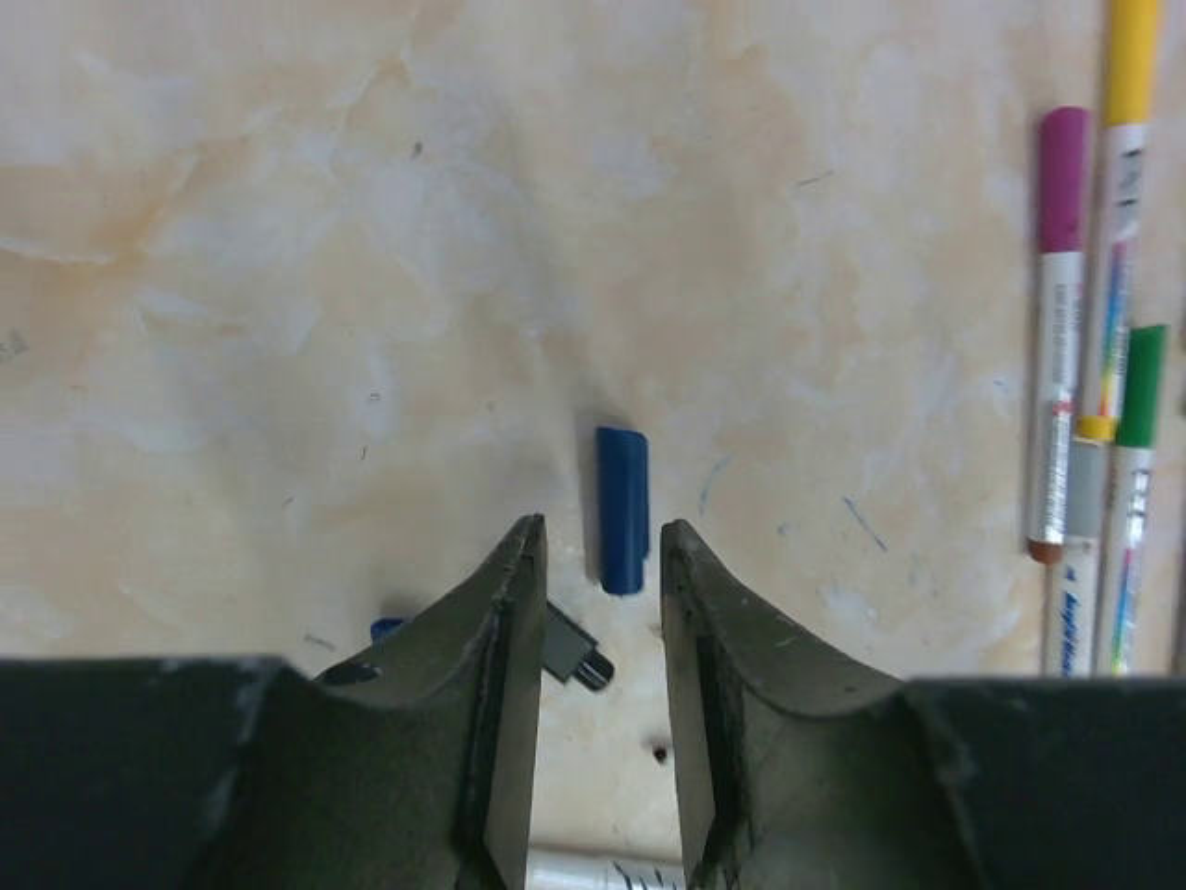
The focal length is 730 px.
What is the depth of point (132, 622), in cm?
14.9
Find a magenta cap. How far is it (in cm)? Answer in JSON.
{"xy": [1064, 128], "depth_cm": 21.4}
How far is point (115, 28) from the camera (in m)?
0.14
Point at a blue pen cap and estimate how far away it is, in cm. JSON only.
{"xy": [623, 477], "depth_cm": 17.5}
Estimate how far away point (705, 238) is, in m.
0.19
